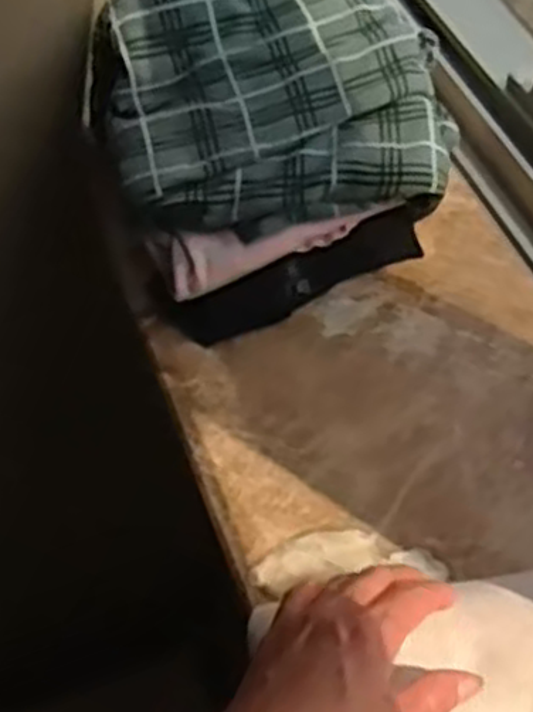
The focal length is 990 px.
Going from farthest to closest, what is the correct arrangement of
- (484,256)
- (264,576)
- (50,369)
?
(50,369), (484,256), (264,576)

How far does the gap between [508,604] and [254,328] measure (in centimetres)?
28.1

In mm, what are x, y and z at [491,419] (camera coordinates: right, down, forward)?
(152, 43, 656)

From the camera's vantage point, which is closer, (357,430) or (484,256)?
(357,430)

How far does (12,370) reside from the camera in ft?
5.37

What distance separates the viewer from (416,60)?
2.389 ft

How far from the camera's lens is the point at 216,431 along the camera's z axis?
2.211 ft

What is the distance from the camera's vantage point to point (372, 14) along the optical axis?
0.76 m

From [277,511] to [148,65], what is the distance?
360 millimetres

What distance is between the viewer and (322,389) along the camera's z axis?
687 millimetres

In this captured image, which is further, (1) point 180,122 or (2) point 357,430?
(1) point 180,122

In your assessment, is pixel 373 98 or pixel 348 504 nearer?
pixel 348 504

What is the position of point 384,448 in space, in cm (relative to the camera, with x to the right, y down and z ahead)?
(7.9, 6.2, 65.4)

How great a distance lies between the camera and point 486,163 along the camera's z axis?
0.76 meters

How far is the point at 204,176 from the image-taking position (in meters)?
0.70

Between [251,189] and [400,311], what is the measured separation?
139 millimetres

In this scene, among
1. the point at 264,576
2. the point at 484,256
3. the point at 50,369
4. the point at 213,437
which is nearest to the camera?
the point at 264,576

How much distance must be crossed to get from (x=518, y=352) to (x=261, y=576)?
9.49 inches

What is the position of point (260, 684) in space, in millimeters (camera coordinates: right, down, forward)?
(-2, 148, 448)

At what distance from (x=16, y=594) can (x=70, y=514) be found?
204mm

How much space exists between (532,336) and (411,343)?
8.6 cm

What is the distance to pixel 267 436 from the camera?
0.67 meters

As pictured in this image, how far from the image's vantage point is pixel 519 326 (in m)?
0.70
